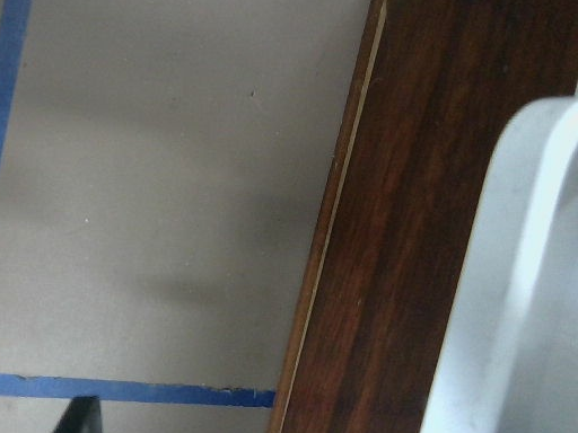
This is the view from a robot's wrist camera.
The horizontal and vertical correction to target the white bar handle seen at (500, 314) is 2 inches right and 1 inch up.
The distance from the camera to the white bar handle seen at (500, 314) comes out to 5 inches.
